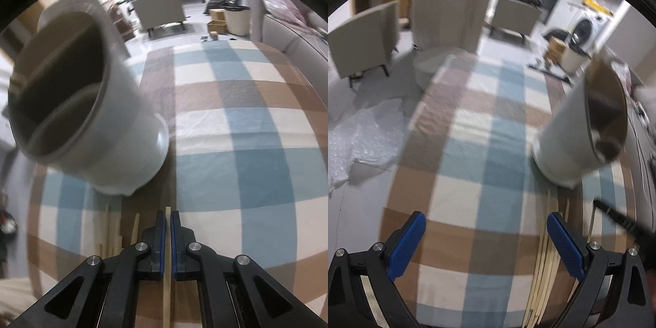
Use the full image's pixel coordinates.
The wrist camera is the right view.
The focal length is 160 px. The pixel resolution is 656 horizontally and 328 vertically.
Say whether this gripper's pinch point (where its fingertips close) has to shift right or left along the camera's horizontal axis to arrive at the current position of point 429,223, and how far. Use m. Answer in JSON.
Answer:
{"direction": "left", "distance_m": 0.073}

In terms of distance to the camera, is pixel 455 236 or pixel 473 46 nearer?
pixel 455 236

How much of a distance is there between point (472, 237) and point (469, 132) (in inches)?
6.14

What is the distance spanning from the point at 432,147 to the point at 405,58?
3.404 ft

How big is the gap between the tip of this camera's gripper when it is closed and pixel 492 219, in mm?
77

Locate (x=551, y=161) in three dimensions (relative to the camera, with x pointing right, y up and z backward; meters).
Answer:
(0.084, 0.004, -0.210)

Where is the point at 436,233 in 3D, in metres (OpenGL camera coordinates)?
(-0.069, -0.088, -0.173)

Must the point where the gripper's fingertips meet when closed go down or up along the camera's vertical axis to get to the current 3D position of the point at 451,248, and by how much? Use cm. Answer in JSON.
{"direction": "down", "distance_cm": 6.5}

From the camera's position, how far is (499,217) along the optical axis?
20.2cm

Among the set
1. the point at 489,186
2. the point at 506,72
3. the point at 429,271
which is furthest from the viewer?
the point at 506,72

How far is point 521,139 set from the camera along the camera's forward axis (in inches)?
10.28

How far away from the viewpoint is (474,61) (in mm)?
330

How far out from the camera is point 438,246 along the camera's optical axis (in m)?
0.167

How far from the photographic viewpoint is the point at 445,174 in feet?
0.675

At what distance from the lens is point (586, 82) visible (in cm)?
12.4

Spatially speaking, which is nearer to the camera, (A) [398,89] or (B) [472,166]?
(B) [472,166]

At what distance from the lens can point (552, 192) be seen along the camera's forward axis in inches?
9.32

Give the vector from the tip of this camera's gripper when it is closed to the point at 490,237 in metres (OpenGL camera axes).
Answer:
(0.004, -0.054, -0.059)

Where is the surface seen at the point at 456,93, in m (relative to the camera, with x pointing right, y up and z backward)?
(-0.067, 0.137, -0.270)

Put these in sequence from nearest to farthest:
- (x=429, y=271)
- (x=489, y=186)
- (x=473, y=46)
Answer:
1. (x=429, y=271)
2. (x=489, y=186)
3. (x=473, y=46)

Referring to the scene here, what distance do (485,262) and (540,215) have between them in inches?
4.16

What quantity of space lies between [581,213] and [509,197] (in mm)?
145

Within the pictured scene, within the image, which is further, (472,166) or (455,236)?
(472,166)

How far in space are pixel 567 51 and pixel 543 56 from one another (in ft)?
0.800

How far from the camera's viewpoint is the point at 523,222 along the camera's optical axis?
206mm

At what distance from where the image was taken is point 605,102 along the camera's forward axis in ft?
0.466

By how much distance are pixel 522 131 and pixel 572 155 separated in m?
0.116
